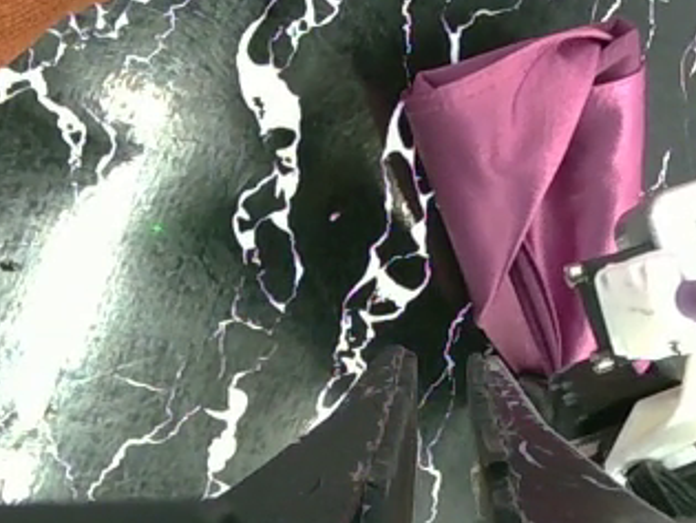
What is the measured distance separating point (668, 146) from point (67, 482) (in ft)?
0.815

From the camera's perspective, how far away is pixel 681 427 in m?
0.190

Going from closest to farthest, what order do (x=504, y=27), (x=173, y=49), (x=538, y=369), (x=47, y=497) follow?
(x=173, y=49) → (x=47, y=497) → (x=504, y=27) → (x=538, y=369)

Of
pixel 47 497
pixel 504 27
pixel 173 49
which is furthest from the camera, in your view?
pixel 504 27

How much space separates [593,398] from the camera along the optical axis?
214 millimetres

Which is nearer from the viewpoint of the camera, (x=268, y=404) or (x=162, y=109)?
(x=162, y=109)

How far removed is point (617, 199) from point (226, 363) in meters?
0.143

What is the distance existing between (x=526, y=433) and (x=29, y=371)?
18.8 cm

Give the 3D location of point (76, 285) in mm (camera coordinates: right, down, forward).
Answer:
(-75, 7, 252)

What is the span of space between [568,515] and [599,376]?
0.145 m

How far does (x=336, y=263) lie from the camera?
285mm

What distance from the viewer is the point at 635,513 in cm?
7.7

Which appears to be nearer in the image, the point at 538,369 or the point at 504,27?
the point at 504,27

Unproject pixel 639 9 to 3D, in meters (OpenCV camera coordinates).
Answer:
(0.109, -0.094, 0.310)

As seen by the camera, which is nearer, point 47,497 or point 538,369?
point 47,497

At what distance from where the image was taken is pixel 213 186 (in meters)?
0.261

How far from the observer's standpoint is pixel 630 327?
0.176 metres

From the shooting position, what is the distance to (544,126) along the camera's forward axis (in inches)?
10.83

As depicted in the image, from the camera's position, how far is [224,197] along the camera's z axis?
0.263m

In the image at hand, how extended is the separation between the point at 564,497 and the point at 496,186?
7.93 inches

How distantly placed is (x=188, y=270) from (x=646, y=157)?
184mm

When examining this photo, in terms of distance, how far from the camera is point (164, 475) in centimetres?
28.0

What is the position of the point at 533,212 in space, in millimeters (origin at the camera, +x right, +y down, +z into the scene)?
(62, -16, 281)
